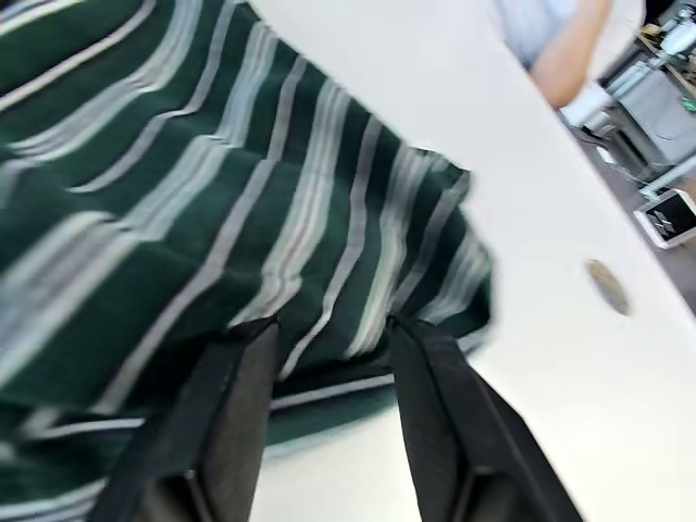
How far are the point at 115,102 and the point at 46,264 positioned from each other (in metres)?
0.088

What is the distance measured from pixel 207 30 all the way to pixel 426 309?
0.583 ft

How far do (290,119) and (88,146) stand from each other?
3.24 inches

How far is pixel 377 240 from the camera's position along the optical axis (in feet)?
0.487

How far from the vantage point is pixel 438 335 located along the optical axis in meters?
0.079

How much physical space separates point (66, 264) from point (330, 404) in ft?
0.260

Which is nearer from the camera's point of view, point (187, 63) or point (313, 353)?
point (313, 353)

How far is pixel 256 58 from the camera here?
0.171 metres

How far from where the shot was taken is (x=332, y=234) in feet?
0.448

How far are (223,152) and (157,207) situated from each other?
4.1 cm

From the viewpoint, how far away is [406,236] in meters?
0.156

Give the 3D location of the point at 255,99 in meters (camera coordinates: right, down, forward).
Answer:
(-0.042, -0.089, 0.156)

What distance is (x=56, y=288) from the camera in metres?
0.072

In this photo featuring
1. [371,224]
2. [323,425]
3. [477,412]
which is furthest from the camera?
[371,224]

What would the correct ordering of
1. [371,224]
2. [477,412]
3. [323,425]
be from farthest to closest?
[371,224] → [323,425] → [477,412]

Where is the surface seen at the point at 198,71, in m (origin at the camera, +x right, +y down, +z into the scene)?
(-0.069, -0.102, 0.157)

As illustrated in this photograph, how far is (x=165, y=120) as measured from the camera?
0.135m

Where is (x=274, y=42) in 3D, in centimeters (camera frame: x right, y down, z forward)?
(-3.7, -13.2, 17.9)

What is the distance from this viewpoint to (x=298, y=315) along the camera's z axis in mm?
109

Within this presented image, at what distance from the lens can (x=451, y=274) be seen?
0.149m

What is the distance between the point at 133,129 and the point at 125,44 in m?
0.048

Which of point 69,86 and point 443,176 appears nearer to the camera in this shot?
point 69,86

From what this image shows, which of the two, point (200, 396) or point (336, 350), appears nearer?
point (200, 396)
